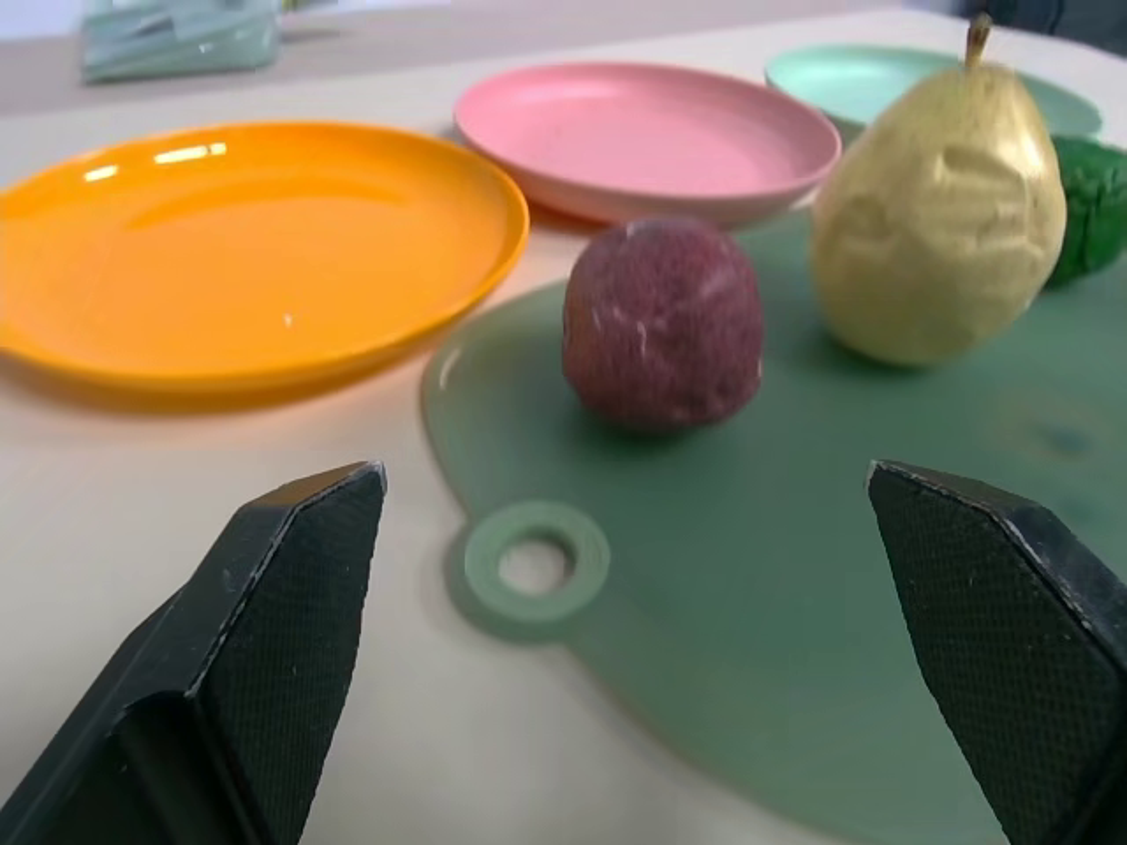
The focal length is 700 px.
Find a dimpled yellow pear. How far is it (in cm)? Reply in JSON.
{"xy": [941, 212], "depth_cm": 18.5}
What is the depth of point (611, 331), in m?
0.17
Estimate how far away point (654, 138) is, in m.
0.39
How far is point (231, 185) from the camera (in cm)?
31.3
